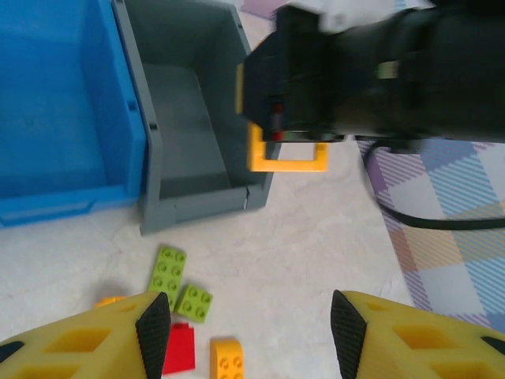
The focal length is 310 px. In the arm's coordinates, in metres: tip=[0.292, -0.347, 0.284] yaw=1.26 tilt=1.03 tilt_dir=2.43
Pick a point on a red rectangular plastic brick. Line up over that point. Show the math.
Red rectangular plastic brick: pixel (179, 355)
Where the gripper would land: (96, 331)
Error right in the picture ≈ 0.072 m
Error up in the picture ≈ -0.021 m
Picture right, in the arm's axes = (cos(yaw), sin(yaw)) = (cos(1.26), sin(1.26)) = (0.306, 0.952)
Picture up, in the arm's axes = (-sin(yaw), cos(yaw)) = (-0.952, 0.306)
Move = error right × picture right + error up × picture up = 0.072 × (0.306, 0.952) + (-0.021) × (-0.952, 0.306) = (0.042, 0.062) m
Goal = tip + move = (0.292, -0.347) + (0.042, 0.062) = (0.334, -0.285) m
Distance to move = √(0.042² + 0.062²) = 0.075 m
Lined up before moving (within 0.02 m)? 0.075 ≥ 0.02, so no
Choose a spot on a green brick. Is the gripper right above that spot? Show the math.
Green brick: pixel (170, 260)
Where the gripper would land: (96, 331)
Error right in the picture ≈ 0.061 m
Error up in the picture ≈ 0.072 m
Picture right, in the arm's axes = (cos(yaw), sin(yaw)) = (cos(1.26), sin(1.26)) = (0.306, 0.952)
Picture up, in the arm's axes = (-sin(yaw), cos(yaw)) = (-0.952, 0.306)
Move = error right × picture right + error up × picture up = 0.061 × (0.306, 0.952) + 0.072 × (-0.952, 0.306) = (-0.050, 0.080) m
Goal = tip + move = (0.292, -0.347) + (-0.050, 0.080) = (0.242, -0.267) m
Distance to move = √((-0.050)² + 0.080²) = 0.094 m
Lined up (within 0.02 m)? 0.094 ≥ 0.02, so no
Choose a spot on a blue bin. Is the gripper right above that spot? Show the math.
Blue bin: pixel (72, 134)
Where the gripper would land: (96, 331)
Error right in the picture ≈ -0.065 m
Error up in the picture ≈ 0.196 m
Picture right, in the arm's axes = (cos(yaw), sin(yaw)) = (cos(1.26), sin(1.26)) = (0.306, 0.952)
Picture up, in the arm's axes = (-sin(yaw), cos(yaw)) = (-0.952, 0.306)
Move = error right × picture right + error up × picture up = -0.065 × (0.306, 0.952) + 0.196 × (-0.952, 0.306) = (-0.206, -0.002) m
Goal = tip + move = (0.292, -0.347) + (-0.206, -0.002) = (0.086, -0.349) m
Distance to move = √((-0.206)² + (-0.002)²) = 0.206 m
Lined up (within 0.02 m)? 0.206 ≥ 0.02, so no
